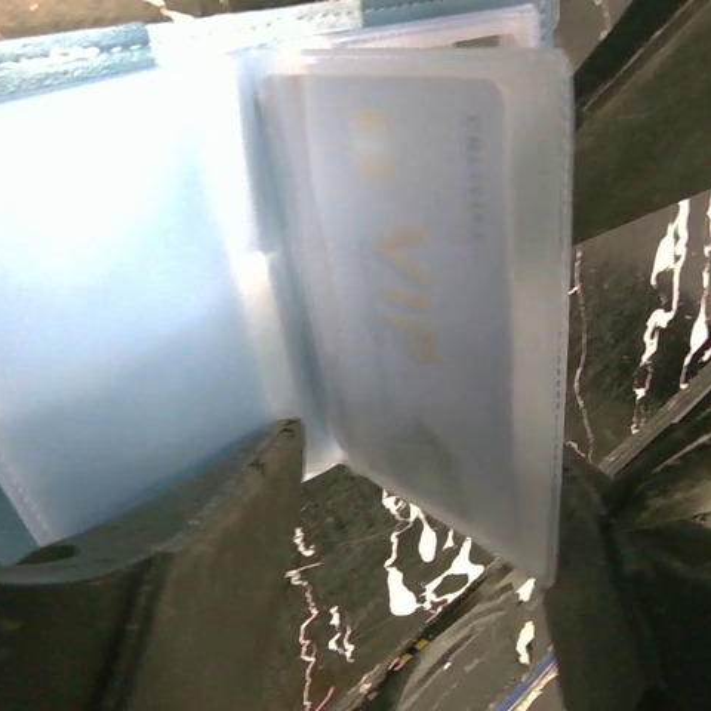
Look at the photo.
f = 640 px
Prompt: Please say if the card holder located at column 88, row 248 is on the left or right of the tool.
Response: left

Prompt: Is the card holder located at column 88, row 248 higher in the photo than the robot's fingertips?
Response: yes

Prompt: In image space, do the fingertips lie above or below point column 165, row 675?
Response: above

